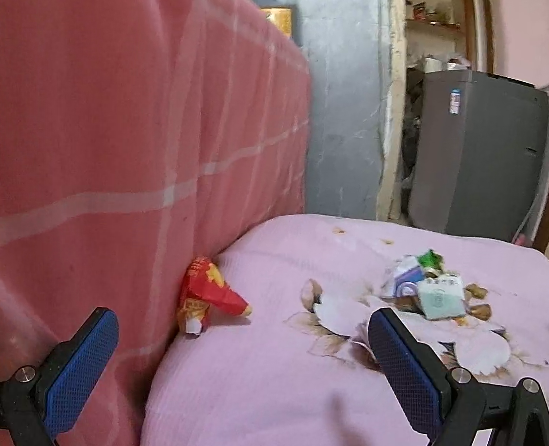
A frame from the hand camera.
Which of these two is further from the camera: the pink floral cloth at x=288, y=408, the spot at pixel x=21, y=167?
=> The pink floral cloth at x=288, y=408.
which is nearer, the spot at pixel x=143, y=81 or the crumpled red wrapper at x=213, y=296
=> The spot at pixel x=143, y=81.
Can you estimate how far the spot at pixel x=217, y=59 is from the spot at pixel x=143, y=81?
=> 8.4 centimetres.
Farther one, the spot at pixel x=217, y=59 or the hanging red checked cloth at x=45, y=116?
=> The spot at pixel x=217, y=59.
If I'm looking through this camera, how far away is the spot at pixel x=411, y=192?
=> 153.0 centimetres.
Please tell me the depth of the spot at pixel x=234, y=67 as seen from the camera.
=> 18.7 centimetres.
Which is the far one, the spot at pixel x=412, y=149 or the spot at pixel x=289, y=326?
=> The spot at pixel x=412, y=149.
